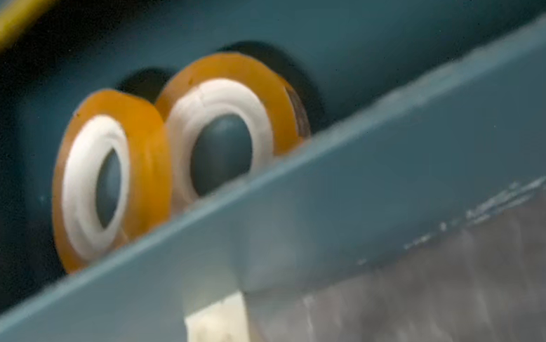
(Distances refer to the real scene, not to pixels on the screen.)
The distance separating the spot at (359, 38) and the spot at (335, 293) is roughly 6 cm.
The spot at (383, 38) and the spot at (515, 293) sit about 6 cm from each other.
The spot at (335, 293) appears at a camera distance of 12 cm.
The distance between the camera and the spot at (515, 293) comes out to 10 cm.
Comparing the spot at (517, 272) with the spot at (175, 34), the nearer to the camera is the spot at (517, 272).
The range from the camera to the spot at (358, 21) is 12 cm.
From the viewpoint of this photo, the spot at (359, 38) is 12 cm away.
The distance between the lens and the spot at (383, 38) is 11 cm.
